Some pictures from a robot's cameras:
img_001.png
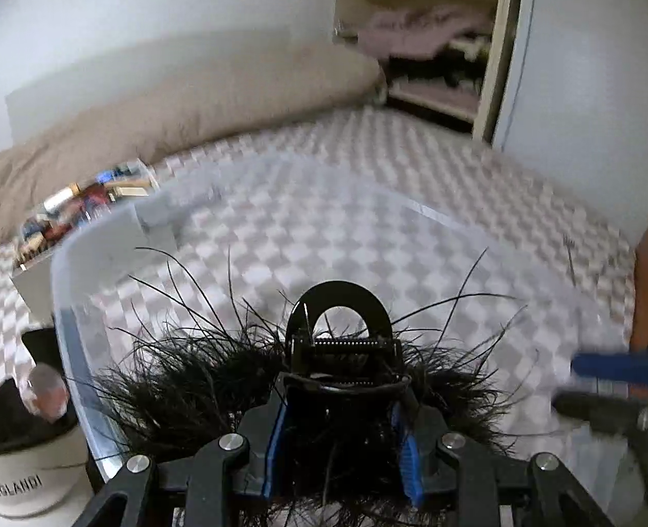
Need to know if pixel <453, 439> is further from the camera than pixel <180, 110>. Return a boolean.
false
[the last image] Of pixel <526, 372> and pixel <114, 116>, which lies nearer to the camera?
pixel <526, 372>
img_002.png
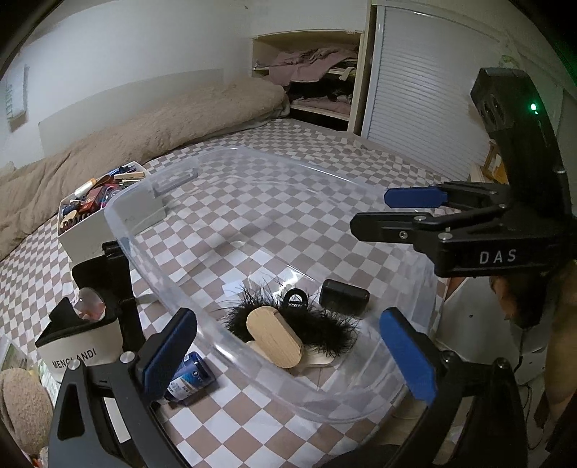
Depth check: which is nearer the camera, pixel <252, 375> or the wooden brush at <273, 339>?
pixel <252, 375>
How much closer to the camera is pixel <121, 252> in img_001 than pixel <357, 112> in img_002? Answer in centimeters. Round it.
69 cm
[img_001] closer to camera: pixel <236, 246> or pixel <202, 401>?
pixel <202, 401>
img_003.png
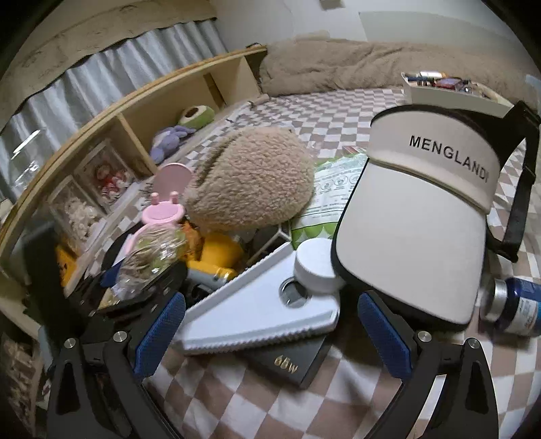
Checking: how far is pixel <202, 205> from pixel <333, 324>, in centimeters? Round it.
16 cm
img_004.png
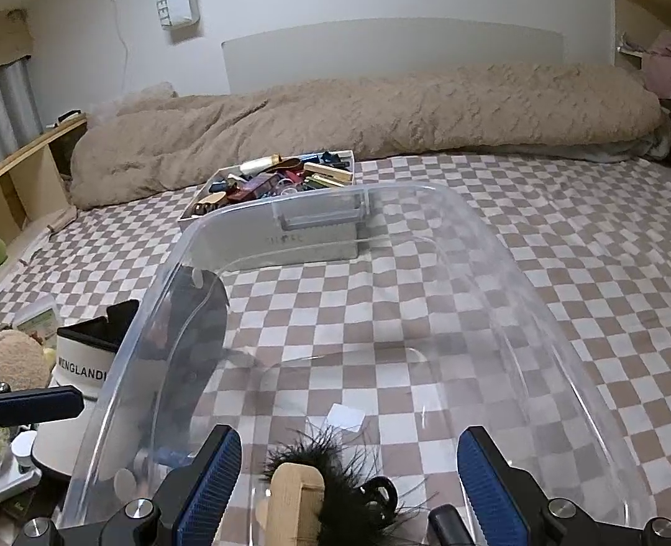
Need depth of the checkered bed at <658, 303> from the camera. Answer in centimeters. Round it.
44 cm
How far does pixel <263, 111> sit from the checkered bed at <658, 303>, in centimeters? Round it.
108 cm
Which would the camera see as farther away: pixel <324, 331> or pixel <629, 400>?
pixel <324, 331>
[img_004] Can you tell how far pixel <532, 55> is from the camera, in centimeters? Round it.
105 cm
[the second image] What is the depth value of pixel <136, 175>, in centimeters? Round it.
52 cm
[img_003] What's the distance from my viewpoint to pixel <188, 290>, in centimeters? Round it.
18 cm
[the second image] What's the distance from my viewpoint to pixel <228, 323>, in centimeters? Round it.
32 cm
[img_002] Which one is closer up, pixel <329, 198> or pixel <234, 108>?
pixel <329, 198>
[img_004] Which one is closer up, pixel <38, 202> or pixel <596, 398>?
pixel <596, 398>
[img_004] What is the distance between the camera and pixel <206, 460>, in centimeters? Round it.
9 cm
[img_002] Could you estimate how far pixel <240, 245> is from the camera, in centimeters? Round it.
47 cm
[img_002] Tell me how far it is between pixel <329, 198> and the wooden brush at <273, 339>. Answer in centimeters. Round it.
21 cm
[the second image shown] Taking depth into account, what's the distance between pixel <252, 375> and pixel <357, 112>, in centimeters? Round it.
119 cm
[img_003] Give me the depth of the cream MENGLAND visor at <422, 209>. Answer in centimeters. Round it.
12 cm
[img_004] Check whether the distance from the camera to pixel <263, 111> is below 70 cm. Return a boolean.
false
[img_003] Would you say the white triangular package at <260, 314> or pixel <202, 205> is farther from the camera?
pixel <202, 205>
